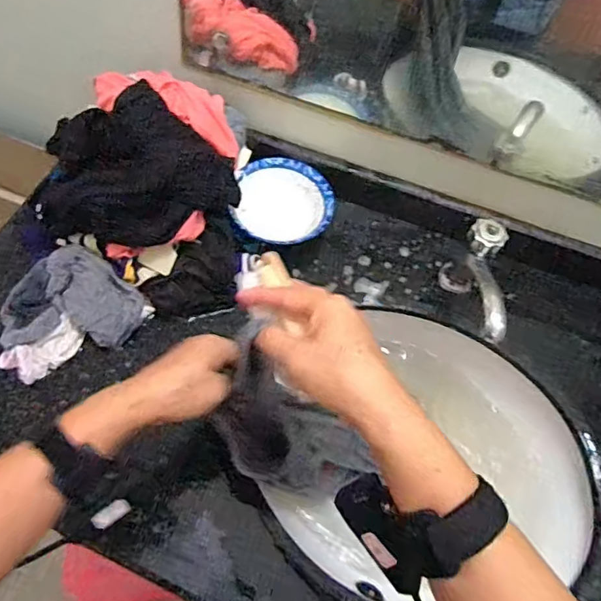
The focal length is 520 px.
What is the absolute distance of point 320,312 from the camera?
368 mm

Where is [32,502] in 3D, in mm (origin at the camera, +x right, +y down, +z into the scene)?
(-176, 131, 337)

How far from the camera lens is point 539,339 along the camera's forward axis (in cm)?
70.2

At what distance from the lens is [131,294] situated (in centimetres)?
59.4

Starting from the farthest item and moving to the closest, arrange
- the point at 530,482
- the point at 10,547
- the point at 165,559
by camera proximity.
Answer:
the point at 530,482, the point at 165,559, the point at 10,547

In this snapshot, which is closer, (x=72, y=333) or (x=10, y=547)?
(x=10, y=547)

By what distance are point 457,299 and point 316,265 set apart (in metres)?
0.186

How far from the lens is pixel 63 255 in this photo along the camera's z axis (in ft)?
1.933

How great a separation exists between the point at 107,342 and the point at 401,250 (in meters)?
0.399

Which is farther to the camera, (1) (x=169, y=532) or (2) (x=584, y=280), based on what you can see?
(2) (x=584, y=280)

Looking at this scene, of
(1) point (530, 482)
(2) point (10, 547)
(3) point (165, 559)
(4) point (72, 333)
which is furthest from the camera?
(1) point (530, 482)

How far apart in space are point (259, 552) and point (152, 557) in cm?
11.0

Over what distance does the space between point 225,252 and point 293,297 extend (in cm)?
26.7

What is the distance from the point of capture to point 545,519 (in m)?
0.650

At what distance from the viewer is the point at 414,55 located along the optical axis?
89.6 cm

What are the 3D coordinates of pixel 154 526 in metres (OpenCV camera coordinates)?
(-0.144, 0.219, 0.519)

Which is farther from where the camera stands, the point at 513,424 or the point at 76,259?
the point at 513,424

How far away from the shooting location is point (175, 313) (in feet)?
2.033

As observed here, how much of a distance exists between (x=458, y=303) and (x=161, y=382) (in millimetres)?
429

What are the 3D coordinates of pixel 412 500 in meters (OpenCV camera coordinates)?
(0.064, 0.115, 0.323)

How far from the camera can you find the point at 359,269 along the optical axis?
0.698 m

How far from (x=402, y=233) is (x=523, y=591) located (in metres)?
0.484

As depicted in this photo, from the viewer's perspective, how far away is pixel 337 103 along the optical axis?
0.776m
